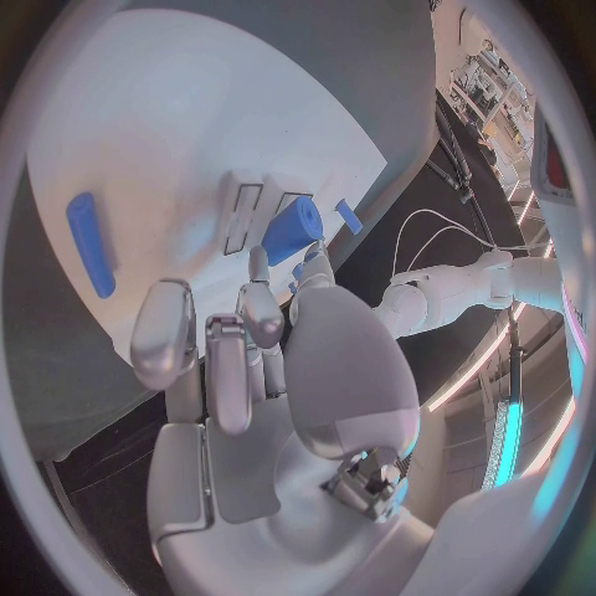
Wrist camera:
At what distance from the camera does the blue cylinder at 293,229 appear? About 4.5 in from the camera.
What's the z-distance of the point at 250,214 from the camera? The point at 250,214 sits about 4.4 in away.
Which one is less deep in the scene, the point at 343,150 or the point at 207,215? The point at 207,215, I think.
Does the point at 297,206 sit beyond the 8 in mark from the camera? No.
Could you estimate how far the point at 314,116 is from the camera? Looks like 3.6 in.
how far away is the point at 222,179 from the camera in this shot I'd say 3.5 in.
